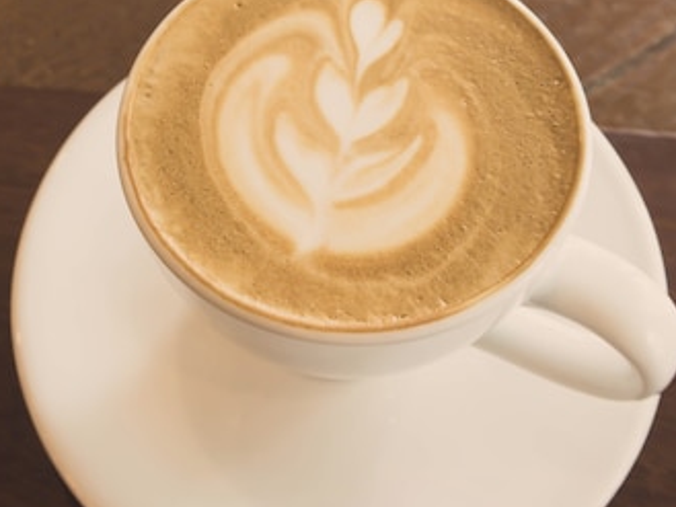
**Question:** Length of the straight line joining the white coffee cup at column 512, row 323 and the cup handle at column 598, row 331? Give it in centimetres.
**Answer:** 2.0 cm

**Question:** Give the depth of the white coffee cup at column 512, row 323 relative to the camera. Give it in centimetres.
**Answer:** 31.7 cm

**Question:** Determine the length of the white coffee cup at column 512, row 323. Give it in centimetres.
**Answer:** 12.3 cm

